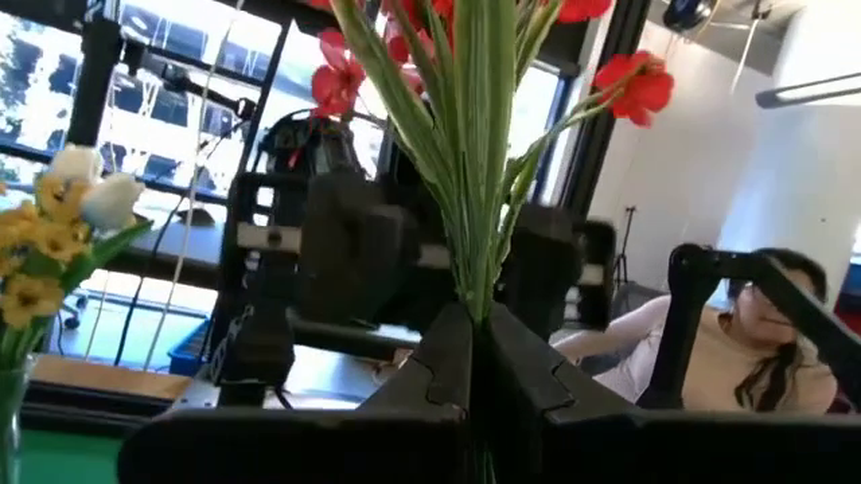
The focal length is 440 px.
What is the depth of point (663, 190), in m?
3.238
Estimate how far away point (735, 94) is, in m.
3.058
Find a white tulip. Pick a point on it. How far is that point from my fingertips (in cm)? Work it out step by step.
Where the fingertips would meet: pixel (475, 322), depth: about 11.0 cm
White tulip: pixel (109, 200), depth: about 31.6 cm
Forward = object depth - fingertip depth = 31.6 - 11.0 = 20.6 cm
Right of the fingertips: about -24.8 cm
Down from the fingertips: about -5.2 cm
Total distance = sqrt(forward^2 + right^2 + down^2) = sqrt(20.6^2 + (-24.8)^2 + (-5.2)^2) = 32.7 cm
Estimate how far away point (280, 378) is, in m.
0.522
